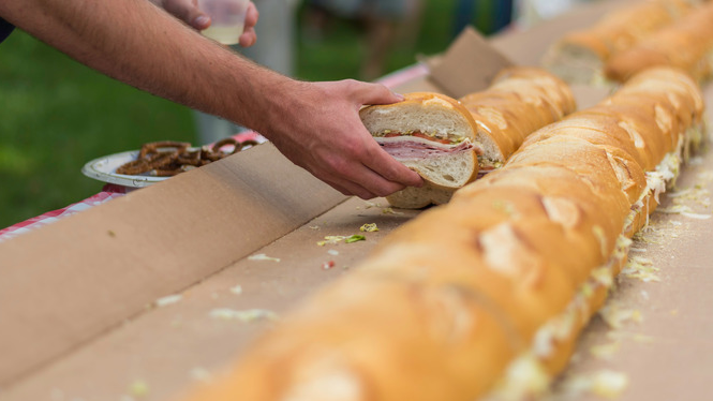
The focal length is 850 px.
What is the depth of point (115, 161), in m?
2.764
